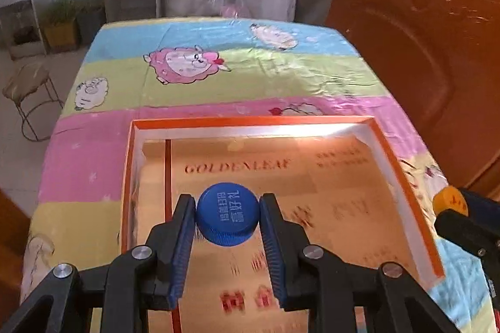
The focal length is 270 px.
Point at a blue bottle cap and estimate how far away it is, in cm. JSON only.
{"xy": [228, 213], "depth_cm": 11.4}
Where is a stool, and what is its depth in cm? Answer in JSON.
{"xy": [31, 89], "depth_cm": 87.7}
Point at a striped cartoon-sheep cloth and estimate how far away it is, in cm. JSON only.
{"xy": [231, 72], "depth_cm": 39.9}
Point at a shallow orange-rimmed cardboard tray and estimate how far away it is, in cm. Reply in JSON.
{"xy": [387, 148], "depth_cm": 28.9}
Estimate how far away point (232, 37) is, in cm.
47.6
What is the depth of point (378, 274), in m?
0.065
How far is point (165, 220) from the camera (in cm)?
22.8
